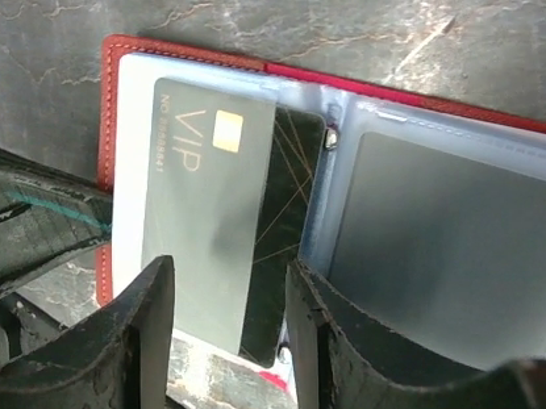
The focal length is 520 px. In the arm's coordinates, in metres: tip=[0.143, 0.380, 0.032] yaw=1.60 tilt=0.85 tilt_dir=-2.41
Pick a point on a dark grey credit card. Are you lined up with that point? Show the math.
Dark grey credit card: at (212, 195)
Where the gripper would land if it went straight down: (248, 260)
Error right in the picture ≈ -0.011 m
Error up in the picture ≈ 0.018 m
Picture right, in the arm's axes = (cos(yaw), sin(yaw)) = (cos(1.60), sin(1.60)) = (-0.029, 1.000)
Picture up, in the arm's axes = (-sin(yaw), cos(yaw)) = (-1.000, -0.029)
Move = error right * picture right + error up * picture up = -0.011 * (-0.029, 1.000) + 0.018 * (-1.000, -0.029) = (-0.018, -0.012) m
New position = tip + move = (0.143, 0.380) + (-0.018, -0.012) = (0.125, 0.368) m
Distance to move = sqrt((-0.018)^2 + (-0.012)^2) = 0.022 m
Lined up (within 0.02 m)? 0.022 >= 0.02, so no
